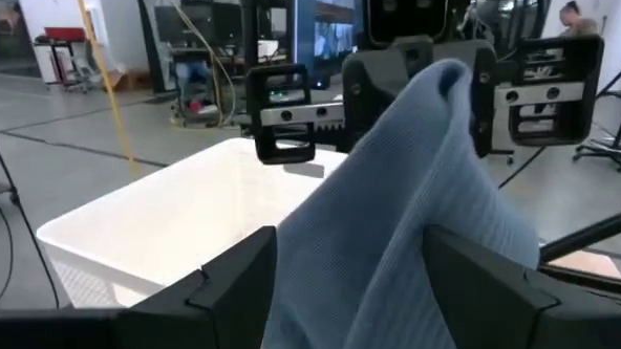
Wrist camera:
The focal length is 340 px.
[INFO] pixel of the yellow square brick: not found
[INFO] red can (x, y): not in view
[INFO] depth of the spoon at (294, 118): not in the image
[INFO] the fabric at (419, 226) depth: 4 inches
